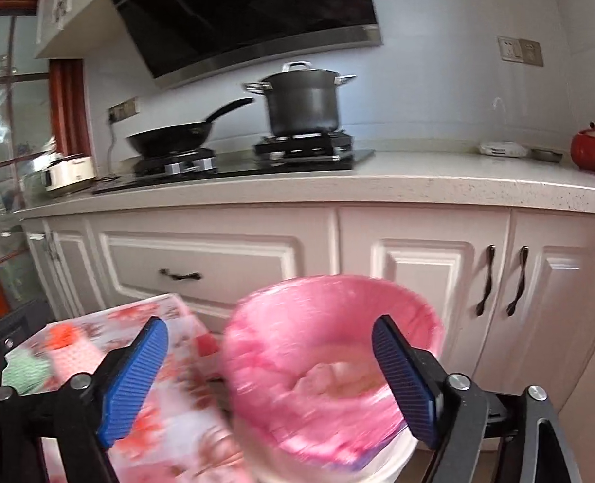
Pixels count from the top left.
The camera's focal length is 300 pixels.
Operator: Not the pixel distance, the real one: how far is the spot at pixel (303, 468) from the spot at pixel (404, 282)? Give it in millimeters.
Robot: 349 millimeters
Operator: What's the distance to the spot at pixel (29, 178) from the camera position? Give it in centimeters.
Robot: 118.1 centimeters
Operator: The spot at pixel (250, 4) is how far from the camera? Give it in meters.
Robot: 0.735 meters
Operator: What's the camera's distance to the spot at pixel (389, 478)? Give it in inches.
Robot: 12.4 inches
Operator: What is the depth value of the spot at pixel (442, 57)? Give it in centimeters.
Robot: 77.1 centimeters
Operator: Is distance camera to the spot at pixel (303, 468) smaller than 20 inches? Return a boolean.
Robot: True
